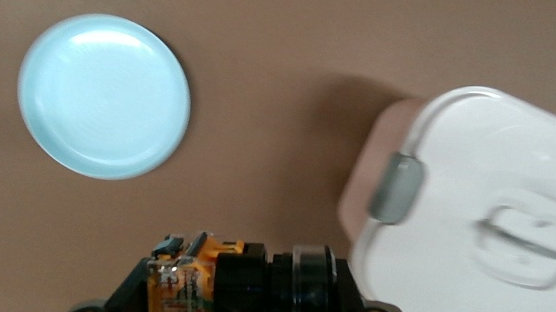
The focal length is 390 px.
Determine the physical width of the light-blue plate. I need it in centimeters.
18.9
